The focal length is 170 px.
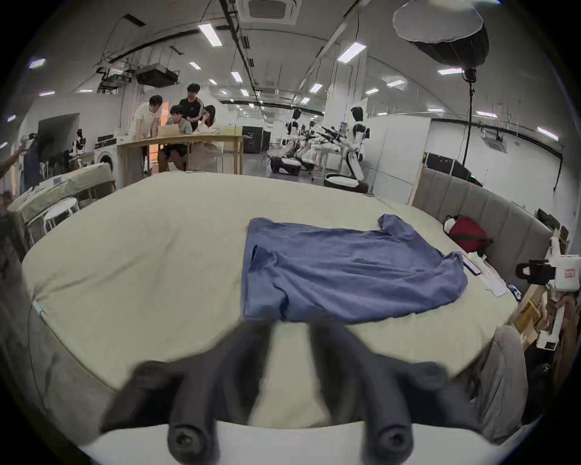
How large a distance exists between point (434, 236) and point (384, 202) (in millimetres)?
471

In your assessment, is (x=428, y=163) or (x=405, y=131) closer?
(x=405, y=131)

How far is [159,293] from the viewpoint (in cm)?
21.3

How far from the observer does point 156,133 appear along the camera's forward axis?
5.707 feet

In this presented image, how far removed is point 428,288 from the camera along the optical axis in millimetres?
292

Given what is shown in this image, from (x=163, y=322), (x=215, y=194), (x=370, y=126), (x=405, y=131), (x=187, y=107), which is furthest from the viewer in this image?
(x=370, y=126)

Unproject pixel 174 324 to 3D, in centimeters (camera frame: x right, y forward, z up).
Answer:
(-16.0, 17.9, -12.5)

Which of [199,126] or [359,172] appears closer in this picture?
[199,126]

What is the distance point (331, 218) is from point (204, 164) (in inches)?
91.98

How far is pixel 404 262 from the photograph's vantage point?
1.339ft

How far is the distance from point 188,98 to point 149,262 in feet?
9.805

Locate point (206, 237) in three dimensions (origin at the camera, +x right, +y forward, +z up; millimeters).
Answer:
(-199, 376, -10)

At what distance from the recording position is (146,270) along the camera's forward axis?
0.799 ft

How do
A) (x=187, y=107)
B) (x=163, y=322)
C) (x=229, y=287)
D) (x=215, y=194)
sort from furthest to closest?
(x=187, y=107) > (x=215, y=194) > (x=229, y=287) > (x=163, y=322)

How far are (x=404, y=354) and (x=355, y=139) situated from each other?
2.666 meters

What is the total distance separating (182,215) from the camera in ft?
1.492

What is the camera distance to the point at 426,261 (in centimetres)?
43.6

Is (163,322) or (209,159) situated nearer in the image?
(163,322)

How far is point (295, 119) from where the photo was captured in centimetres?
327.3

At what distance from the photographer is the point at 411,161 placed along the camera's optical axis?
2281 millimetres

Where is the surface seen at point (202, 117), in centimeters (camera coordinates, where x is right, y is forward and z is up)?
(-125.7, 189.4, 164.8)

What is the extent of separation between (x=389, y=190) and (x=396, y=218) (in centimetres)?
280.4

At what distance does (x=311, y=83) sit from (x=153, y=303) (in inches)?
333.48
